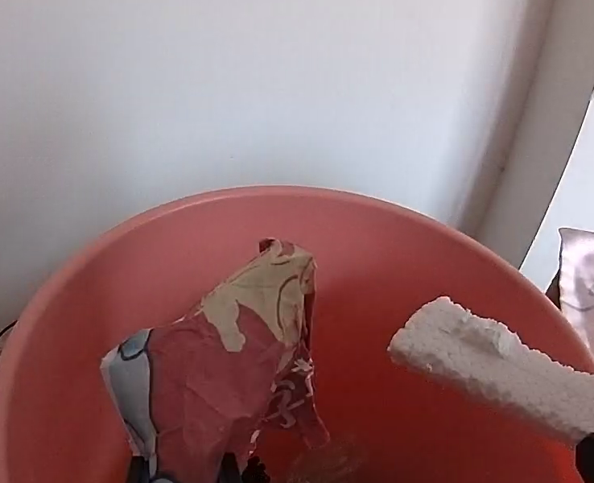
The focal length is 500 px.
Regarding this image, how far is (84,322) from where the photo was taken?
0.166m

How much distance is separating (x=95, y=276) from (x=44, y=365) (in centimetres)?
4.2

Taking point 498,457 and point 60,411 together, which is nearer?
point 60,411

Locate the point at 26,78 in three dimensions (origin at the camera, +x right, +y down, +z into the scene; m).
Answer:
(-0.267, -0.185, 0.444)

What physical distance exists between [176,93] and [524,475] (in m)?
0.468

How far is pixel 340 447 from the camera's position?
282mm

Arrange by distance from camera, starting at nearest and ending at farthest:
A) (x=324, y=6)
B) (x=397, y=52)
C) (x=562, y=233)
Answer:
(x=562, y=233) < (x=324, y=6) < (x=397, y=52)

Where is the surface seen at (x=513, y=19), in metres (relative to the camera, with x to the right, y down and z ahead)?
(0.278, -0.282, 0.531)

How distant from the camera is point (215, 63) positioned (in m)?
0.497

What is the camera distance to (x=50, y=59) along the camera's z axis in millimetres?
442

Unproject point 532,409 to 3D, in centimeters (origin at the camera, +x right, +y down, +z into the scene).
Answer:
(7.9, 4.8, 14.2)

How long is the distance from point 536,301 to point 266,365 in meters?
0.142

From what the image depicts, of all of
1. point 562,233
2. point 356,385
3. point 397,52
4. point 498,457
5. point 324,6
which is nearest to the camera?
point 498,457

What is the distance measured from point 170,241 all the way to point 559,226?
0.558 meters

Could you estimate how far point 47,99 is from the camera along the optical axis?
1.529ft

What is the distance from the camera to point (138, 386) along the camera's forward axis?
0.329 feet

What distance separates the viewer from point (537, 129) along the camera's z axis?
58.2 cm

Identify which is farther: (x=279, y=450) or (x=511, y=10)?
(x=511, y=10)

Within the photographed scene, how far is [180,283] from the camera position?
211 mm

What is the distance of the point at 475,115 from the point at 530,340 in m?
0.475

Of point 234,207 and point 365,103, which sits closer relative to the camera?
point 234,207

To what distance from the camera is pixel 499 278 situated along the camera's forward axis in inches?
8.33

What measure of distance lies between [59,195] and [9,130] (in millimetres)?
103
